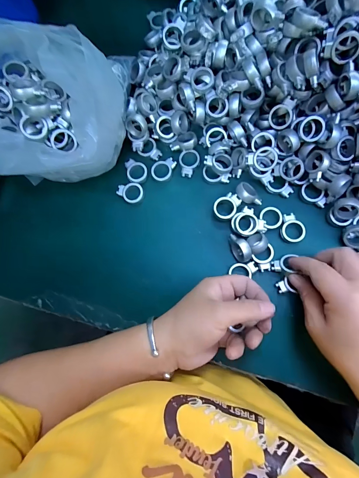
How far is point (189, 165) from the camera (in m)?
0.34
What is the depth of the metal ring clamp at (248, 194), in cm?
32.0
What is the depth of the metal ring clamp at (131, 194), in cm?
34.0
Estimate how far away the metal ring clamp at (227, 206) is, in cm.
32.1
